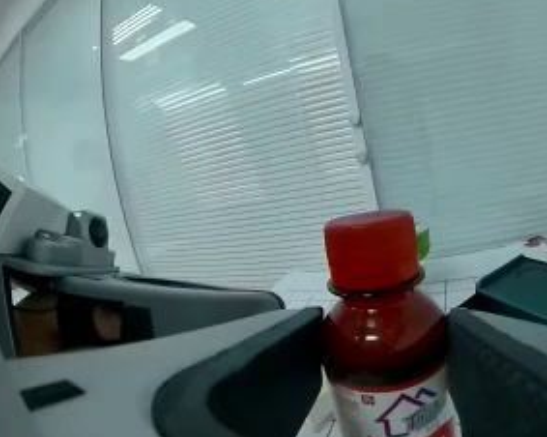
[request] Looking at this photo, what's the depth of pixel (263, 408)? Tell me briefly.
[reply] In this image, the depth of pixel (263, 408) is roughly 7.8 cm.
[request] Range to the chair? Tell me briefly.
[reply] There isn't a chair in this view.
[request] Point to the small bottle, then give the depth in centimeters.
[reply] (387, 376), 8.5 cm
